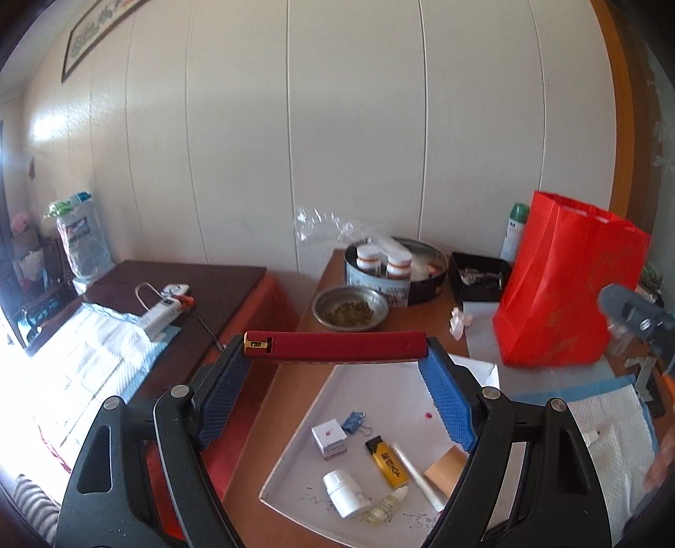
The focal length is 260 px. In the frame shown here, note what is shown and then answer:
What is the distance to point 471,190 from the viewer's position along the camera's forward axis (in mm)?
652

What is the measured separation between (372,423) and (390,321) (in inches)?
9.32

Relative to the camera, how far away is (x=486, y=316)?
0.50 meters

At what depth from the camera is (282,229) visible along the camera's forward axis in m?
0.83

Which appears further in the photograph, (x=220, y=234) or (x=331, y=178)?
(x=220, y=234)

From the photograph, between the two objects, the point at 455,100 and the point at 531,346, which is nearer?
the point at 531,346

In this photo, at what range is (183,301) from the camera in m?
0.67

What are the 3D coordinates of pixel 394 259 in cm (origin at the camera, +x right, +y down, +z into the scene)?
(12.9, -3.4, 54.4)

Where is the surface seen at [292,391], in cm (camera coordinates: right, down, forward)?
(-6.3, 17.8, 37.0)

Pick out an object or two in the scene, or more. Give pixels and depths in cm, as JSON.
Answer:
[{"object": "white board", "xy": [380, 392], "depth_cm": 36.7}, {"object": "worktop", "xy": [270, 405], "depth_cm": 34.4}, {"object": "long red case", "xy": [342, 347], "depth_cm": 10.4}]

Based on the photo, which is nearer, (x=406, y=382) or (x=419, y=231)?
(x=406, y=382)

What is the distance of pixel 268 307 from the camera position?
0.80 m

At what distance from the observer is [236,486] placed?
0.23 metres

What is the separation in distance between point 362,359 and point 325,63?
0.77m

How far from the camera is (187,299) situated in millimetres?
681

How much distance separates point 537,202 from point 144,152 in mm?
1262

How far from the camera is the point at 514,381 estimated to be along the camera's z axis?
0.35m

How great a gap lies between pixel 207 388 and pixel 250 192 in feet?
2.66
